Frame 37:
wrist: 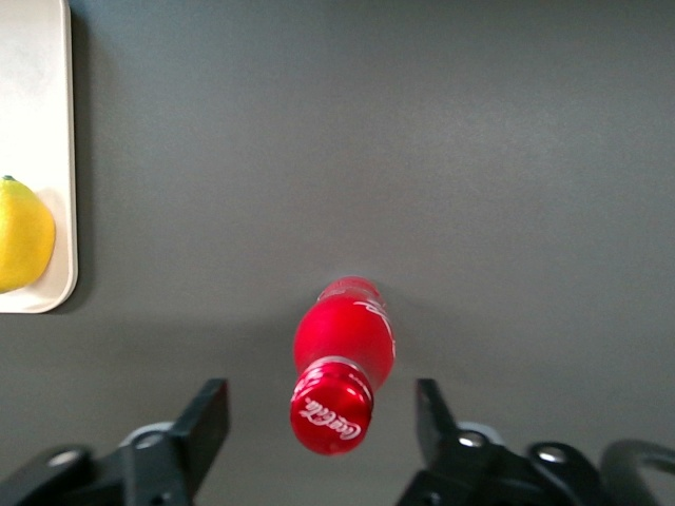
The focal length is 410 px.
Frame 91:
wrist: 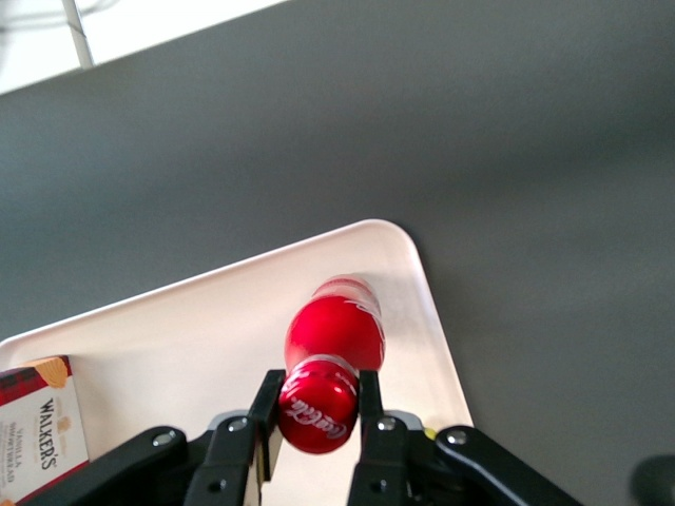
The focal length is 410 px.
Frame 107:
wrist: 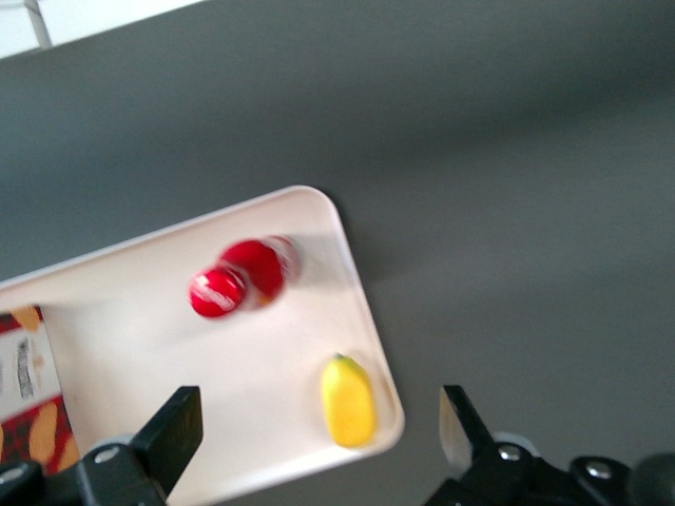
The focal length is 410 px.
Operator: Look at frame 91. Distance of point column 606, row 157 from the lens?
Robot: 0.310 meters.
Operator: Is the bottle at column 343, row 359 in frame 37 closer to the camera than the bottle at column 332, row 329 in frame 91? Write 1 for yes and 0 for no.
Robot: 1
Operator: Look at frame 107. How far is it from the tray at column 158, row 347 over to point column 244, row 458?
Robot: 0.137 meters.
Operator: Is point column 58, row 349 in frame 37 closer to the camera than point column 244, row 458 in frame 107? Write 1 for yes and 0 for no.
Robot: 1
